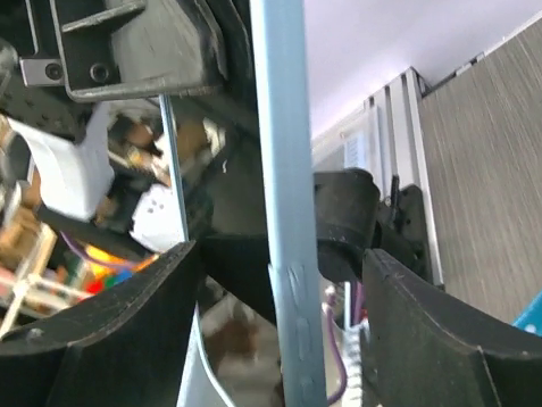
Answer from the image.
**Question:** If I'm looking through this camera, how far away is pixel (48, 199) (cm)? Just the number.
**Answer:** 44.8

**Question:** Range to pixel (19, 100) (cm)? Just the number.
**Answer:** 28.1

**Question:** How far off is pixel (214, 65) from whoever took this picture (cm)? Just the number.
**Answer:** 10.5

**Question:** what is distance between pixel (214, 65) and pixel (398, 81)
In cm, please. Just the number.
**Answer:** 58.1

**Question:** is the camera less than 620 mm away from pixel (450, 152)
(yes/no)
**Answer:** Yes.

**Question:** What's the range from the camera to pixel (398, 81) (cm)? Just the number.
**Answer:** 63.3

